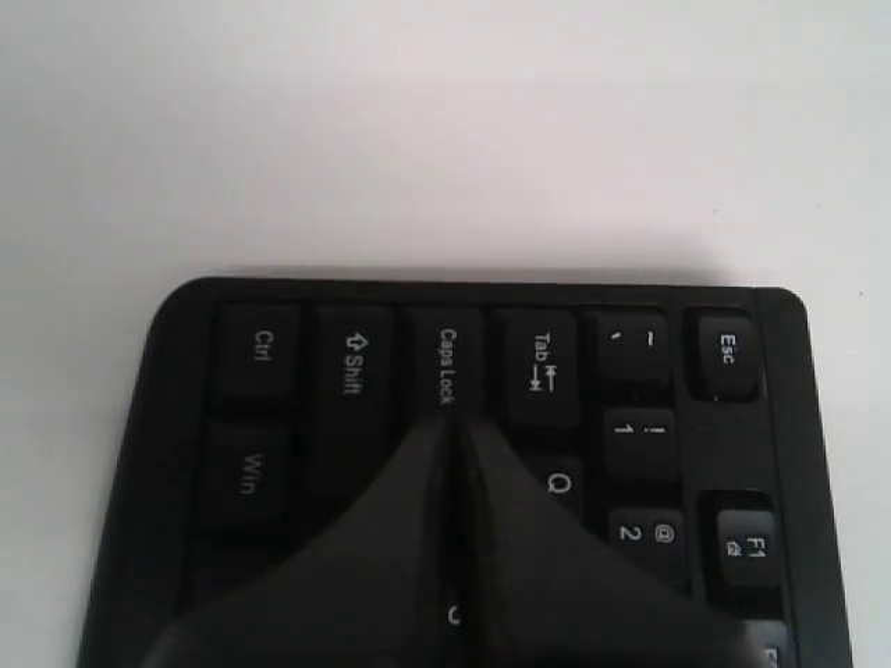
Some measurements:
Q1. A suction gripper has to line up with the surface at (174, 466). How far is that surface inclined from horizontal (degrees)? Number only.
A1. 6

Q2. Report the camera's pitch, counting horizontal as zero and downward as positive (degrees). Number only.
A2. 76

